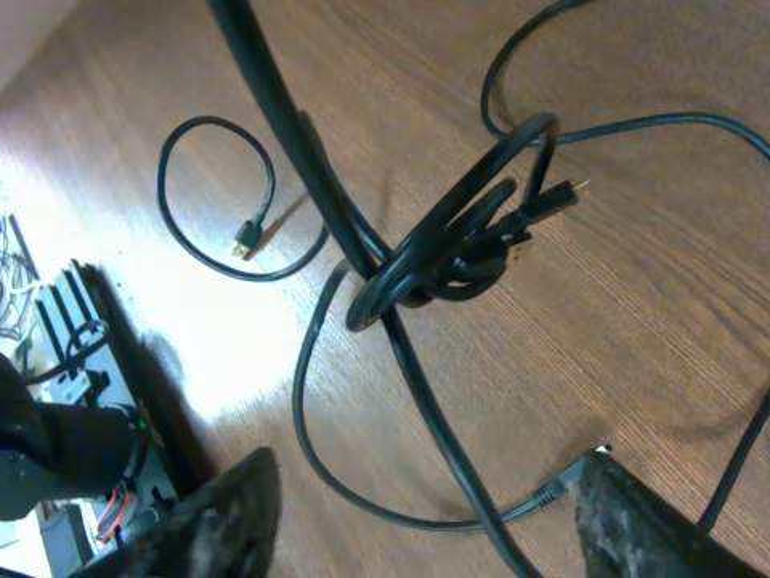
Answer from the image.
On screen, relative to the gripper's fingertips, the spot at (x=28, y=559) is lower.
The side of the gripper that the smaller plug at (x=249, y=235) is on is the left.
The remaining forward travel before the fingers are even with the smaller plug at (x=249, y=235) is 13 in.
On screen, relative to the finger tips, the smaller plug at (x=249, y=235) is higher.
